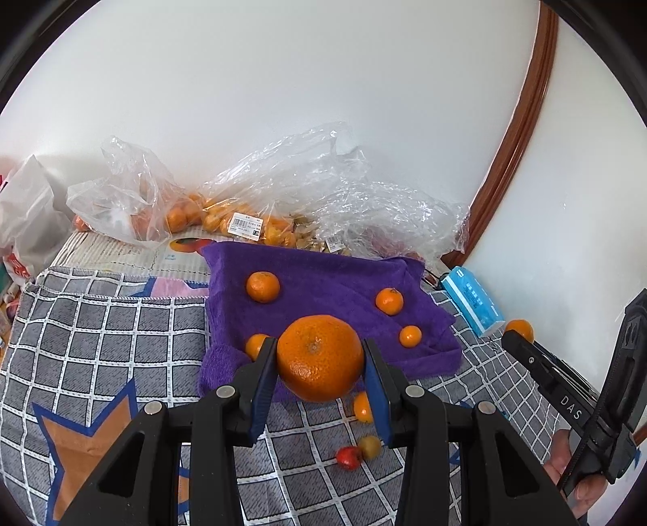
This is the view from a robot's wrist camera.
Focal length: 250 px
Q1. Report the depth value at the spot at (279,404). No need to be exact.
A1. About 9 in from the camera.

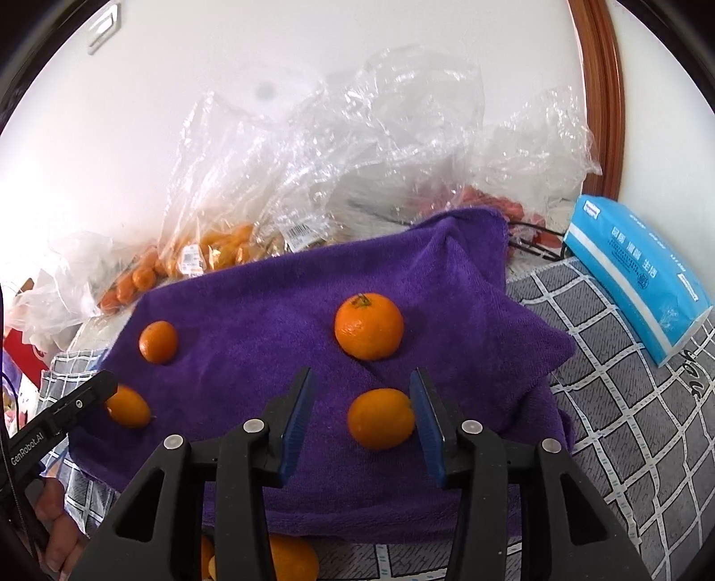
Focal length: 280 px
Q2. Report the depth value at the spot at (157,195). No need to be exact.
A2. About 13 in from the camera.

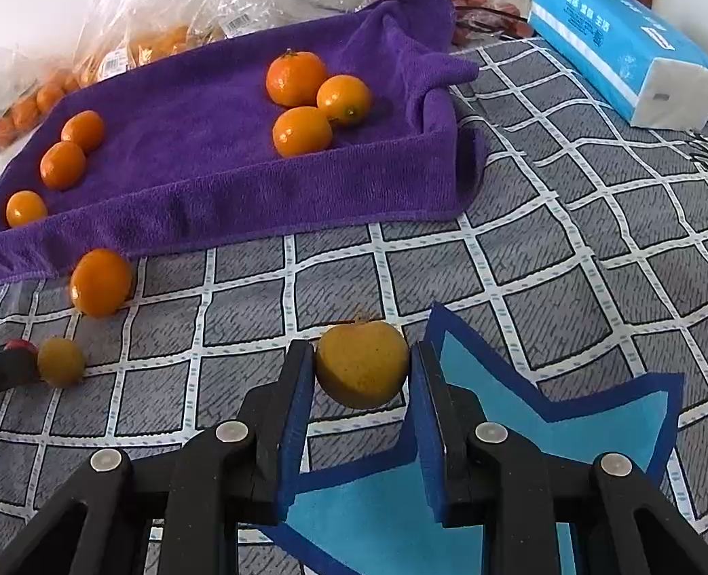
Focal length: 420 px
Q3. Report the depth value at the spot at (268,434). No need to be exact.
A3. About 3 in from the camera.

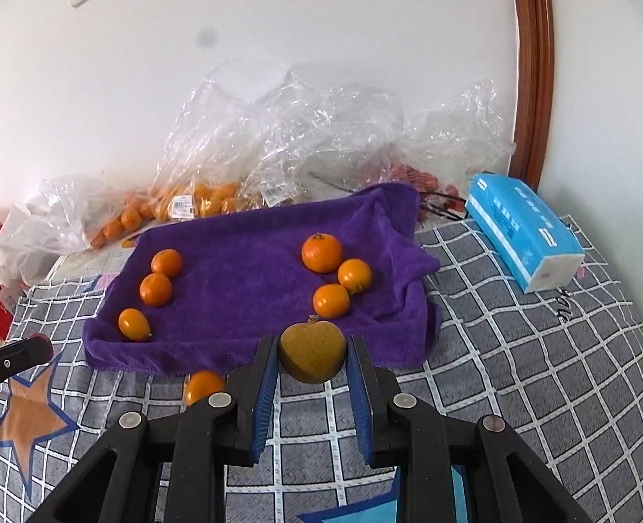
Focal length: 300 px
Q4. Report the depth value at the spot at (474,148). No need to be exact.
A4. About 16 in from the camera.

